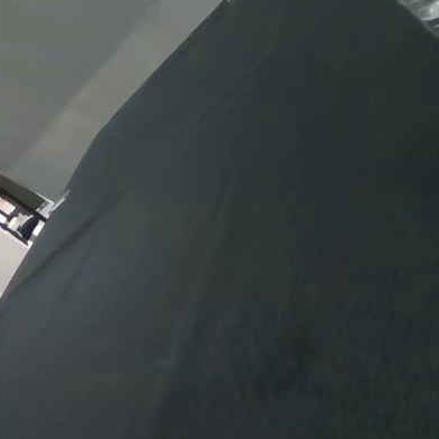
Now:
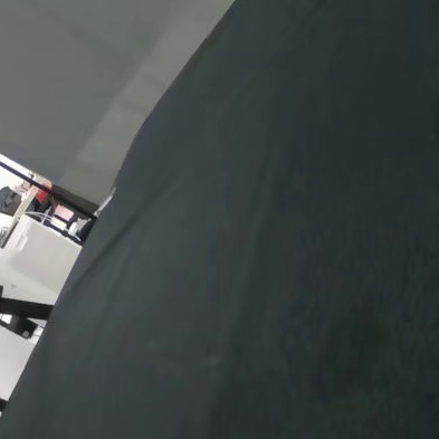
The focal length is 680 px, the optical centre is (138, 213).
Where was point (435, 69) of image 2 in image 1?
[380, 124]
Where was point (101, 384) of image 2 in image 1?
[49, 379]
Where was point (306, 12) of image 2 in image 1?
[269, 49]
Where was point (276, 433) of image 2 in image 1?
[220, 430]
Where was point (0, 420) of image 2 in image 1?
out of view
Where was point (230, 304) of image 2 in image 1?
[183, 313]
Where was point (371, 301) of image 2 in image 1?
[311, 321]
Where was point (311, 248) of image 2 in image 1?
[261, 270]
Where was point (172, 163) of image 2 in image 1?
[130, 174]
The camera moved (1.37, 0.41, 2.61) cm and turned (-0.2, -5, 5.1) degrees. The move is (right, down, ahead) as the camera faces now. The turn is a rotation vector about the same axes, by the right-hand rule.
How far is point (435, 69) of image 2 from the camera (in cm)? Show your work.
In image 1: (380, 124)
Lens distortion: small
With the camera's turn undone = (380, 124) rotated by (0.2, 5, -5.1) degrees = (440, 94)
Disparity in y = 94 - 69 = 25 px
Pixels from centre = 94 - 213 = -119 px
Depth = (focal length * move down - pixels from centre * move ahead) / disparity = (680 * 0.41 - (-119) * 2.61) / 25 = (278.8 - (-310.59)) / 25 = 589.39 / 25 = 23.6 cm
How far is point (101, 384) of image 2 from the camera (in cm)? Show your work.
In image 1: (49, 379)
Lens distortion: small
With the camera's turn undone = (49, 379) rotated by (0.2, 5, -5.1) degrees = (124, 380)
Disparity in x = 124 - 101 = 23 px
Pixels from centre = 124 - 138 = -14 px
Depth = (focal length * move right - pixels from centre * move ahead) / disparity = (680 * 1.37 - (-14) * 2.61) / 23 = (931.6 - (-36.54)) / 23 = 968.14 / 23 = 42.1 cm
